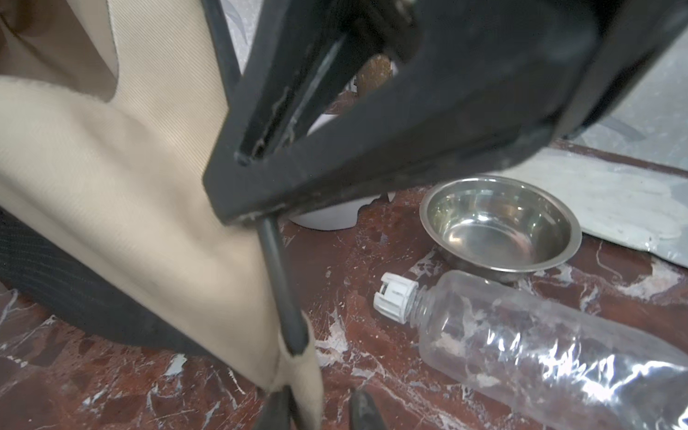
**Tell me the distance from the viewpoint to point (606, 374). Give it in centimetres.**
about 17.9 centimetres

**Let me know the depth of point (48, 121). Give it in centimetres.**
about 8.0 centimetres

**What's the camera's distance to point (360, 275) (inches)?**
about 12.5 inches

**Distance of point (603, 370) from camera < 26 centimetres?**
yes

